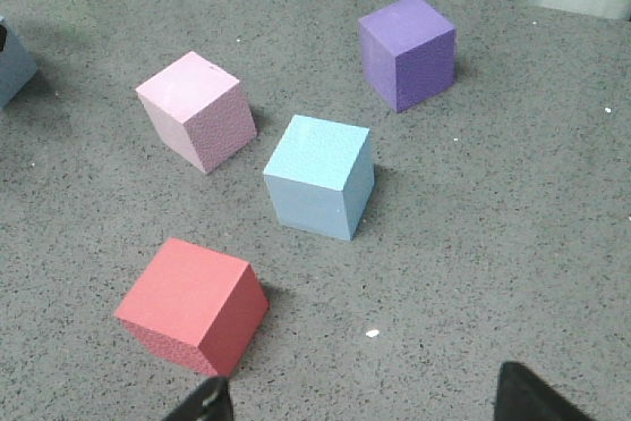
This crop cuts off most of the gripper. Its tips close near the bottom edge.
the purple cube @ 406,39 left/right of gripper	right
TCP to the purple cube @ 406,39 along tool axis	39.2cm
